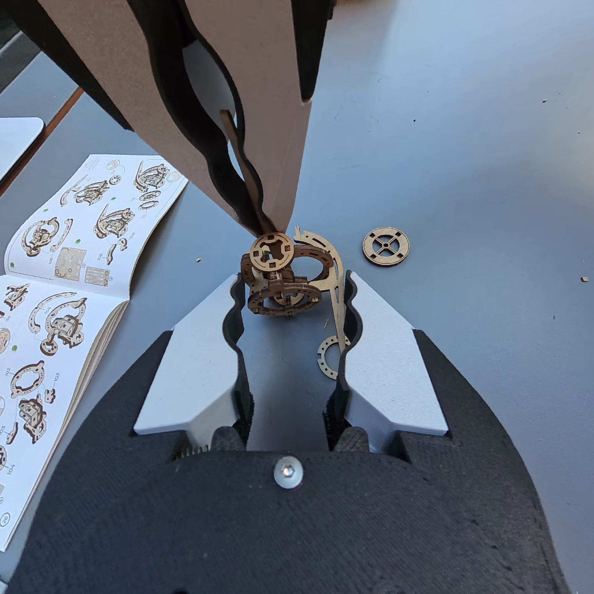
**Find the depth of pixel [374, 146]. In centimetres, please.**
That's 20.7 centimetres.

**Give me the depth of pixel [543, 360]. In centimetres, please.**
Roughly 13.0 centimetres from the viewpoint.

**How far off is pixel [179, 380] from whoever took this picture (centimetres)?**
7.3 centimetres from the camera.

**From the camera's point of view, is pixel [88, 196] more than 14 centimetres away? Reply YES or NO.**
YES.

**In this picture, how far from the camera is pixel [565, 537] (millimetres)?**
Its depth is about 105 millimetres.

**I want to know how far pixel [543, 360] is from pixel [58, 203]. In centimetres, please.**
Best guess: 39.5 centimetres.

